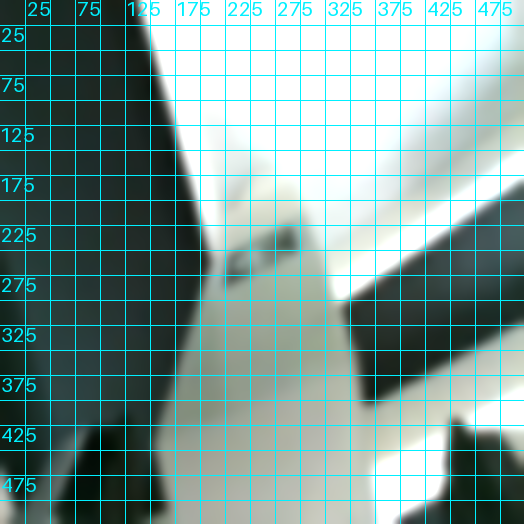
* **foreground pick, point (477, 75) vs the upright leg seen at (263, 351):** The upright leg seen at (263, 351).
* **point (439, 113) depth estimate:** 18.2 centimeters.
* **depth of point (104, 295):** 19.2 centimeters.
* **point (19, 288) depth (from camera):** 18.9 centimeters.
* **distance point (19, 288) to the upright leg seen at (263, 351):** 17.7 centimeters.
